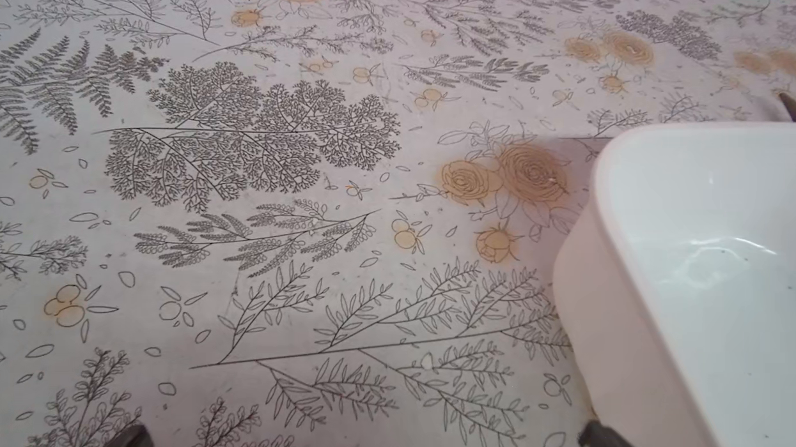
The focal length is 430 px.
**Question:** Distance, please: fingertips to the glossy white storage box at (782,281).
**Answer:** 22.2 centimetres

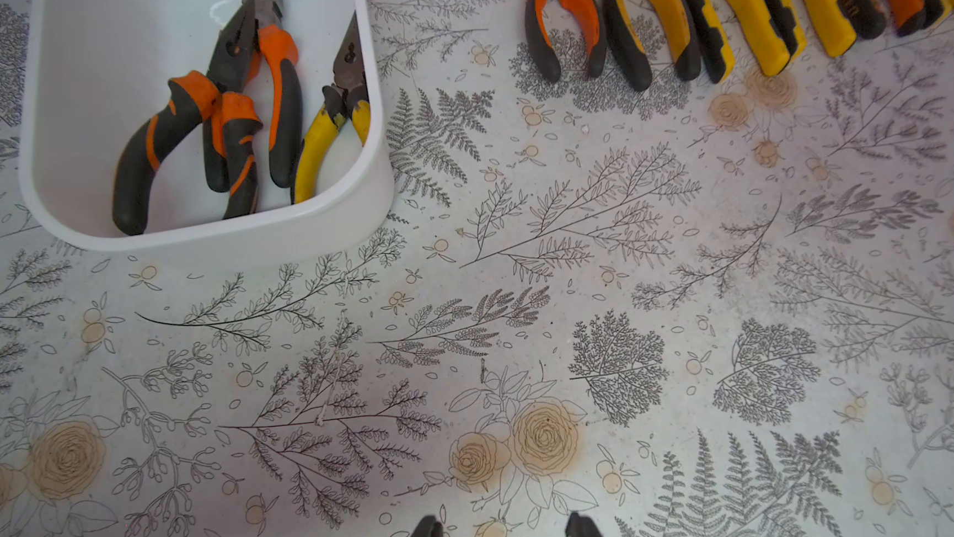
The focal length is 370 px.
**Question:** Distance, please: fingertips to the orange-and-black handle at (193,103).
**Answer:** 26.7 centimetres

